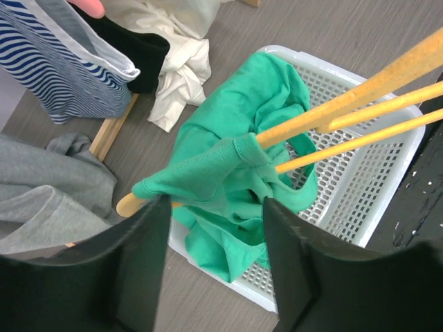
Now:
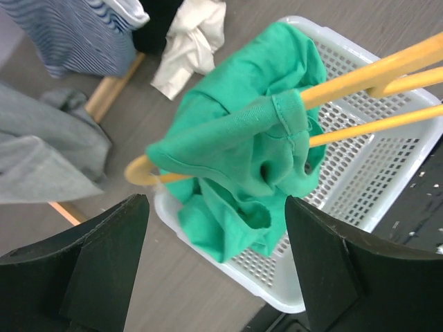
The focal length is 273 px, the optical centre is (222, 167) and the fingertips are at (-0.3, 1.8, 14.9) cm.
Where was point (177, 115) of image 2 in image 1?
[175, 147]
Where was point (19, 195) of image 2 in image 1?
[38, 241]
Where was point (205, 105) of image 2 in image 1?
[199, 136]
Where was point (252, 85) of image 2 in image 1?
[241, 111]
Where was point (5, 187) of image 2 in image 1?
[25, 236]
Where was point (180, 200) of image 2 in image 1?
[186, 226]
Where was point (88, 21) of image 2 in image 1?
[86, 77]
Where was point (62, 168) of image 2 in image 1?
[74, 210]
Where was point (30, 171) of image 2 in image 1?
[46, 218]
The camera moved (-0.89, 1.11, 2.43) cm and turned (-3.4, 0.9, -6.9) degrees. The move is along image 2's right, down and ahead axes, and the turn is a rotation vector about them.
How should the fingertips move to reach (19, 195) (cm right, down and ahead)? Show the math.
In image 1: (38, 241)
Lens distortion: small
Without the rotation = (38, 241) rotated by (3.4, -0.9, 6.9) degrees = (27, 202)
Shift in x = 27 - 19 = 8 px, too small to triangulate
Estimated depth ≈ 28.9 cm
Right of the camera ≈ -21.8 cm
Down from the camera ≈ 3.0 cm
From the fingertips = (right, down, depth) - fingertips = (-21.8, 3.0, 28.9) - (-0.3, 1.8, 14.9) = (-21.5, 1.2, 14.0) cm
Between the fingers? no
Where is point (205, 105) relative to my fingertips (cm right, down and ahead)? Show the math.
In image 1: (199, 136)
Lens distortion: small
Without the rotation = (199, 136) rotated by (3.4, -0.9, 6.9) degrees = (199, 117)
Shift in y = 117 - 105 = 12 px
Pixels from centre = 117 - 167 = -50 px
Depth = (focal length · move down - pixels from centre · move ahead) / shift = (273 · 1.11 - (-50) · 2.43) / 12 = (303.03 - (-121.5)) / 12 = 424.53 / 12 = 35.4 cm
Right of the camera = (x - centre x) · depth / focal length = (205 - 222) · 35.4 / 273 = -2.2 cm
Down from the camera = (y - centre y) · depth / focal length = (105 - 167) · 35.4 / 273 = -8.0 cm
From the fingertips = (right, down, depth) - fingertips = (-2.2, -8.0, 35.4) - (-0.3, 1.8, 14.9) = (-1.9, -9.8, 20.5) cm
Between the fingers? no
